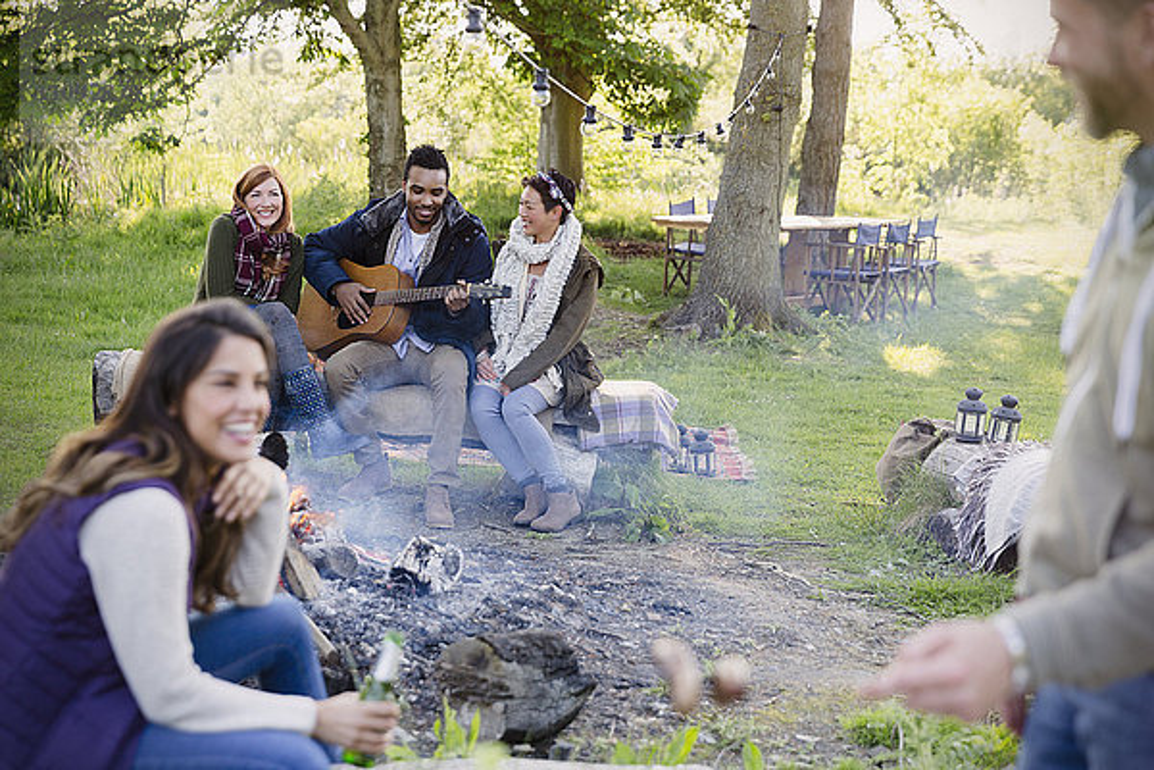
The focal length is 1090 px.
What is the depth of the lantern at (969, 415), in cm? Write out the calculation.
Opposite edges: (974, 387), (968, 443)
Actual span ≈ 27.6 cm
Apparent span = √((974 − 968)² + (443 − 387)²) = 56 px
Depth = focal length × actual span ÷ apparent span = 1090 × 27.6 ÷ 56 = 537.2 cm
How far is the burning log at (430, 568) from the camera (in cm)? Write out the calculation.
Opposite edges: (390, 565), (464, 565)
Actual span ≈ 26.3 cm
Apparent span = 464 − 390 = 74 px
Depth = focal length × actual span ÷ apparent span = 1090 × 26.3 ÷ 74 = 387.4 cm
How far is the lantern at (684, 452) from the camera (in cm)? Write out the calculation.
Opposite edges: (684, 424), (686, 473)
Actual span ≈ 27.9 cm
Apparent span = √((686 − 684)² + (473 − 424)²) = 49 px
Depth = focal length × actual span ÷ apparent span = 1090 × 27.9 ÷ 49 = 620.6 cm
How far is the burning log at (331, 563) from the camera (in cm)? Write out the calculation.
Opposite edges: (308, 560), (358, 560)
Actual span ≈ 17.8 cm
Apparent span = 358 − 308 = 50 px
Depth = focal length × actual span ÷ apparent span = 1090 × 17.8 ÷ 50 = 388.0 cm
